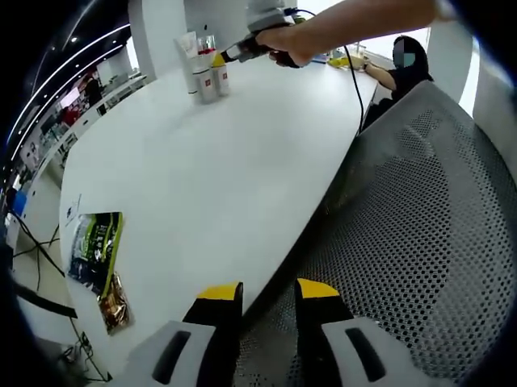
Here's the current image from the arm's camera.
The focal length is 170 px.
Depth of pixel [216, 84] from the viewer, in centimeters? 30.5
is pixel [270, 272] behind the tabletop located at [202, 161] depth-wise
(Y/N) N
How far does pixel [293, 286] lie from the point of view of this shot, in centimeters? 13.3
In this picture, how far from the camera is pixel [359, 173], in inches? 7.2
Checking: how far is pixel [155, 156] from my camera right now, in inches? 8.9
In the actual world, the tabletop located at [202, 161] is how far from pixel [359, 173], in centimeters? 20.0
